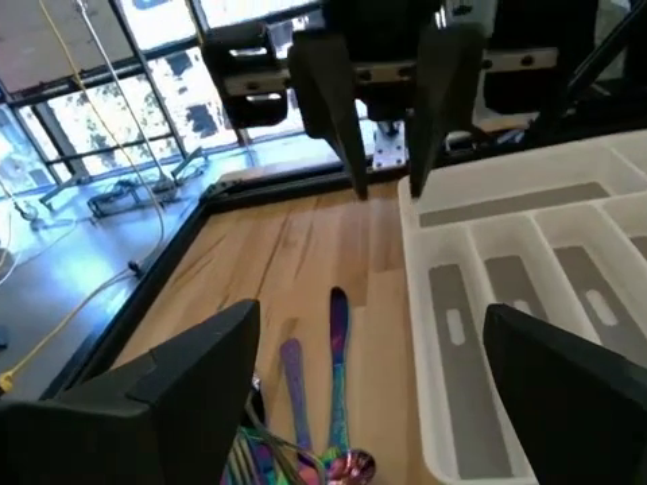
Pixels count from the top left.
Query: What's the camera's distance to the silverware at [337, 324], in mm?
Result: I'd estimate 425 millimetres.
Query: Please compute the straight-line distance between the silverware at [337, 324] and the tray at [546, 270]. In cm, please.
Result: Roughly 20.0 centimetres in a straight line.
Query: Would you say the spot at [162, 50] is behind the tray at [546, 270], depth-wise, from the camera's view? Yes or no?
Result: Yes.
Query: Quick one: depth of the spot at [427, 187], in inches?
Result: Roughly 21.1 inches.
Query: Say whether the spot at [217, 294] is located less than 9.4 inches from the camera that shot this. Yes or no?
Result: No.
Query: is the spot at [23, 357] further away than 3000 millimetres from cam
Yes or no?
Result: No.
